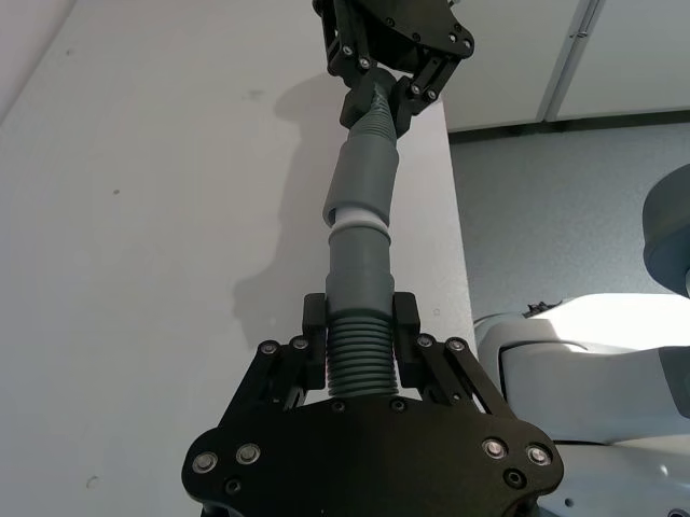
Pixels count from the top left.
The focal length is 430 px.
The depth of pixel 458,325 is 311 millimeters.
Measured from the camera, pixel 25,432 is 260 millimeters away.
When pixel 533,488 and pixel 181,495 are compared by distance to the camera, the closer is pixel 533,488.
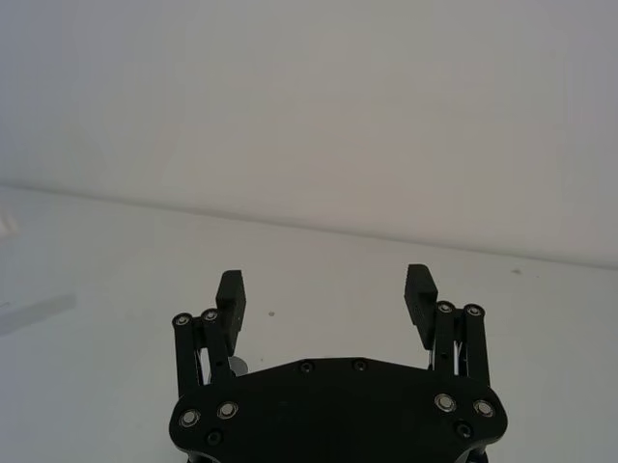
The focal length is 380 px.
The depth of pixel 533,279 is 360 millimeters.
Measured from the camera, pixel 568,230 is 367 millimeters away.
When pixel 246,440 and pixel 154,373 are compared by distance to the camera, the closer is pixel 246,440.
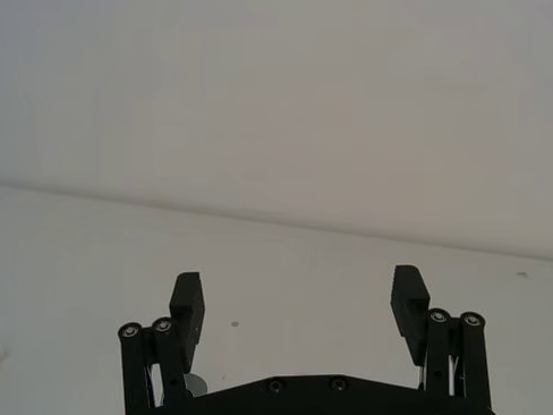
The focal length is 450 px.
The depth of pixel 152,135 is 447 millimeters.
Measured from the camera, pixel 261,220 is 457 millimeters away.
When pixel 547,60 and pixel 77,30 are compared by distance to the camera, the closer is pixel 547,60.
